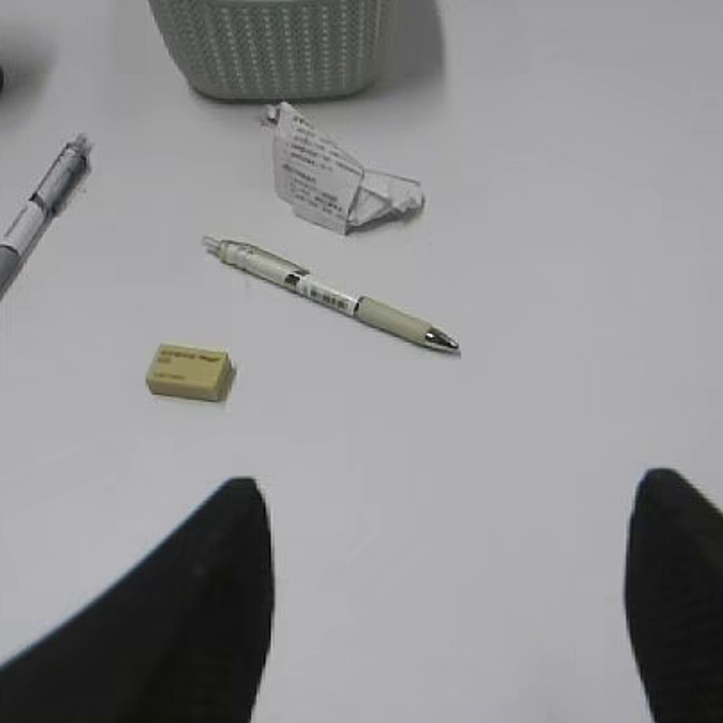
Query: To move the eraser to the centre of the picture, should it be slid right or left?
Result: Right
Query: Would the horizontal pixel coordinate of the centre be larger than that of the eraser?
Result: Yes
